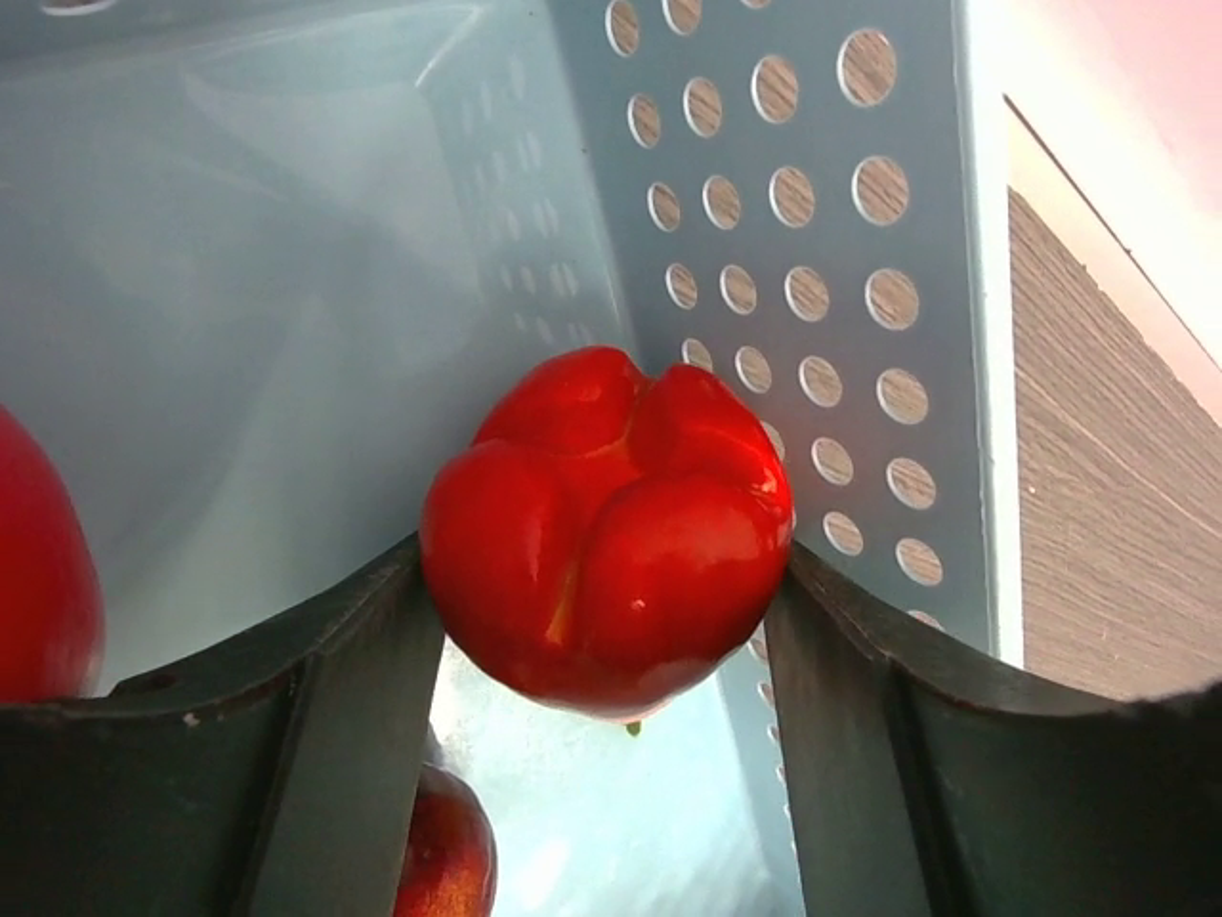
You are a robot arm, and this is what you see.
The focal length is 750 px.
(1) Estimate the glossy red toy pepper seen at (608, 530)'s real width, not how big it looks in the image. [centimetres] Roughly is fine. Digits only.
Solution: 6
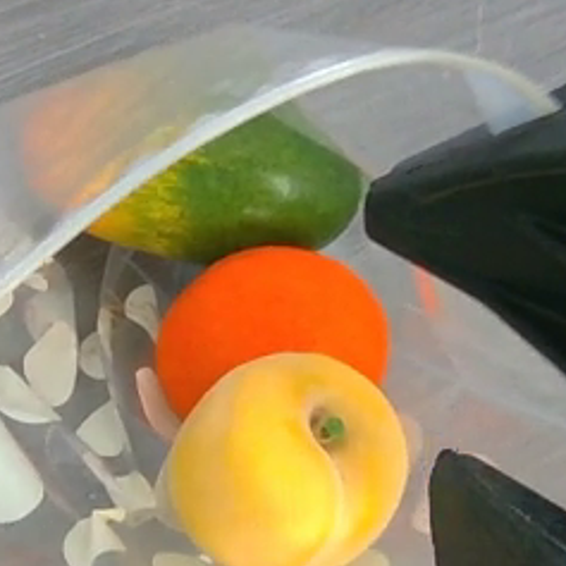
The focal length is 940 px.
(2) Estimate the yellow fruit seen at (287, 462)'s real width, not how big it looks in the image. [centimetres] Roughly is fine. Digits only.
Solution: 6
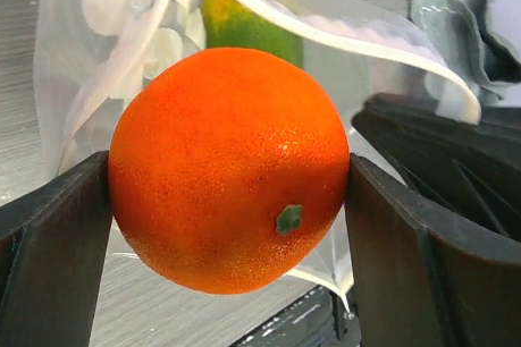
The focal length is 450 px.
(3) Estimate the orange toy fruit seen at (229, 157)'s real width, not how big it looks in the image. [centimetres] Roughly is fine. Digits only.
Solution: 7
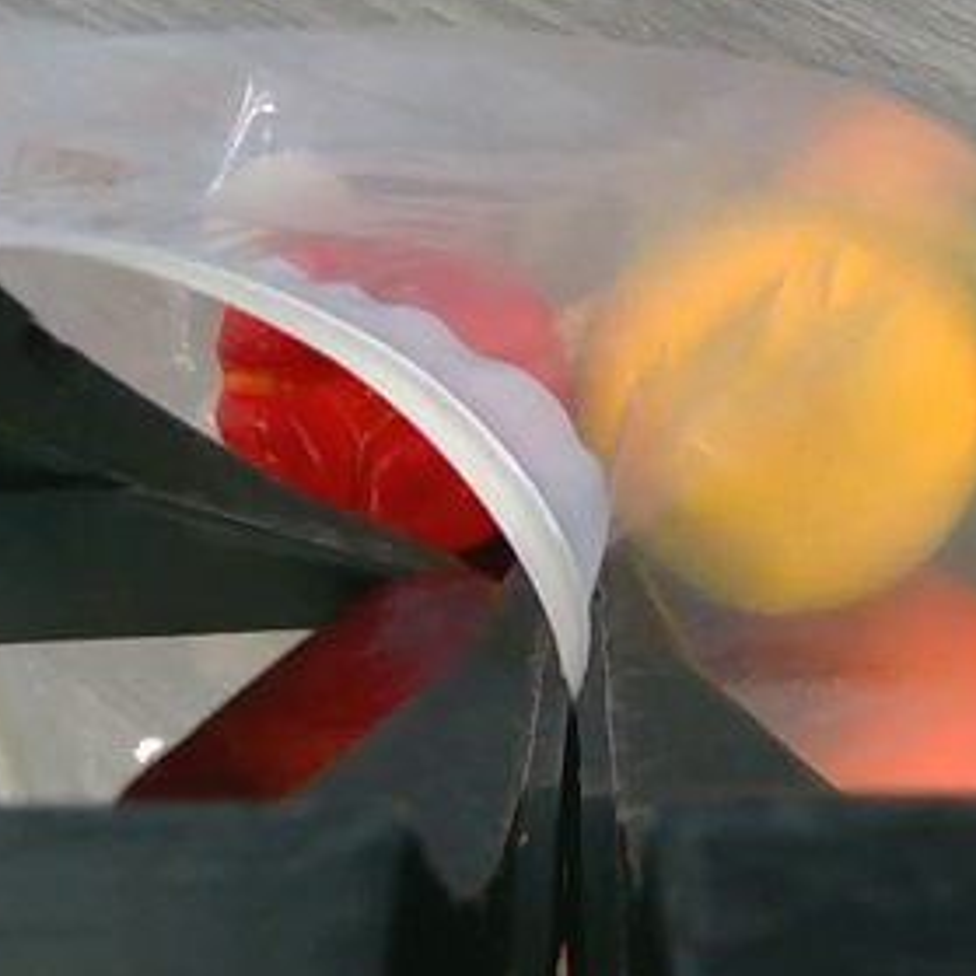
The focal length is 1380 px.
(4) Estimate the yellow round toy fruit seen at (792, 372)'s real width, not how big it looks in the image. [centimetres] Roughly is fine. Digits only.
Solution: 7
